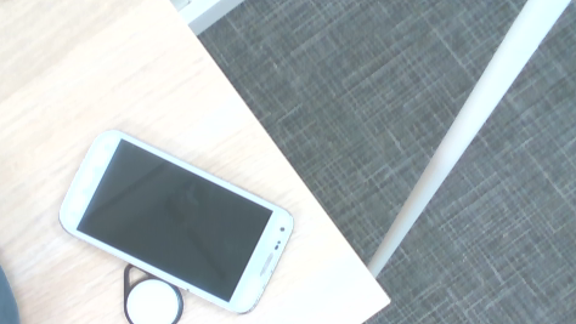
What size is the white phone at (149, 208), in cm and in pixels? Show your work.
Real size ≈ 12.9 cm
Edges: (76, 174), (275, 268)
Size in pixels = √((275 - 76)² + (268 - 174)²) = 220 px
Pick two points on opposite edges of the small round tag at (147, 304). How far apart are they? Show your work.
Real size ≈ 3.7 cm
Edges: (123, 293), (179, 319)
Size in pixels = √((179 - 123)² + (319 - 293)²) = 62 px
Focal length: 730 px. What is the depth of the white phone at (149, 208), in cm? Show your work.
Depth = focal length × real size / size in pixels = 730 × 12.9 / 220 = 42.8 cm
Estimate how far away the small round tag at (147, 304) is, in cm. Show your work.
Depth = focal length × real size / size in pixels = 730 × 3.7 / 62 = 43.6 cm
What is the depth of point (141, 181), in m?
0.432
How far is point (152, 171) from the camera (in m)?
0.432
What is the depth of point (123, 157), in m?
0.433
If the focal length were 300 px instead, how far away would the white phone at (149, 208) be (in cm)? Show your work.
Depth = focal length × real size / size in pixels = 300 × 12.9 / 220 = 17.6 cm
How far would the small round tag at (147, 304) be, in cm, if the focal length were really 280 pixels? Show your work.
Depth = focal length × real size / size in pixels = 280 × 3.7 / 62 = 16.7 cm
